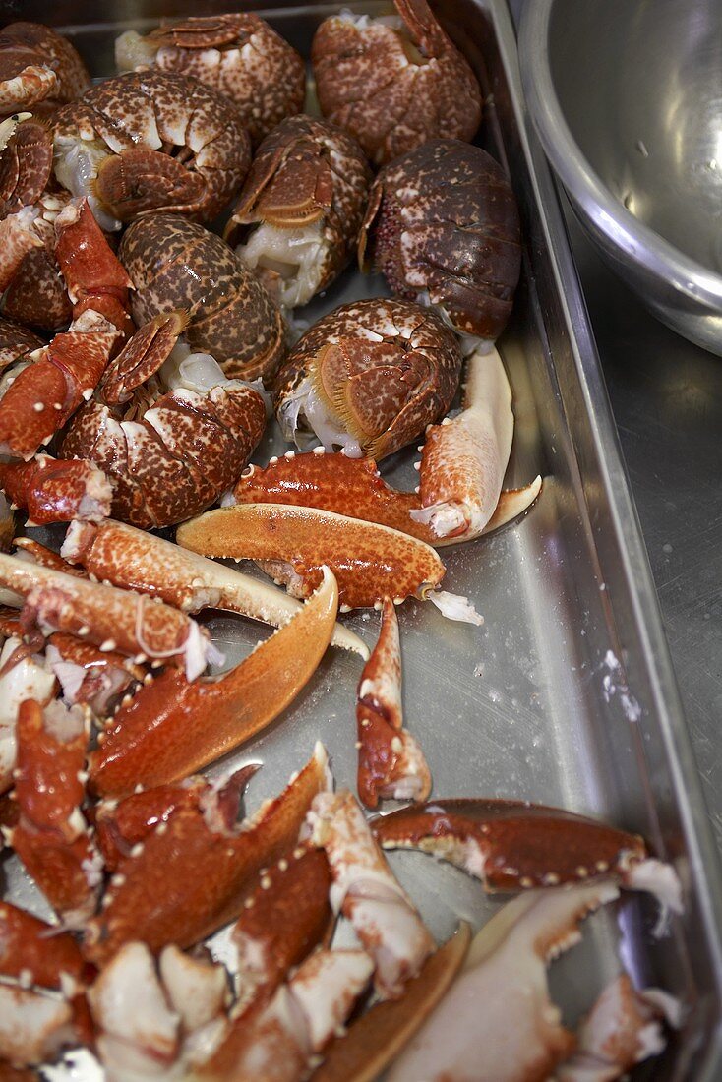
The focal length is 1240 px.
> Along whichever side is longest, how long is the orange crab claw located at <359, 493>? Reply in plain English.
The estimate for the length of the orange crab claw located at <359, 493> is 10.7 centimeters.
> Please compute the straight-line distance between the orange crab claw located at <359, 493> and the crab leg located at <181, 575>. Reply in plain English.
Taking depth into account, the orange crab claw located at <359, 493> and the crab leg located at <181, 575> are 7.3 centimeters apart.
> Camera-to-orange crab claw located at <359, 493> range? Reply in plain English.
Measured from the camera, the orange crab claw located at <359, 493> is 45.9 centimeters away.
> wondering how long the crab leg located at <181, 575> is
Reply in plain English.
Judging from the image, the crab leg located at <181, 575> is about 11.3 centimeters long.
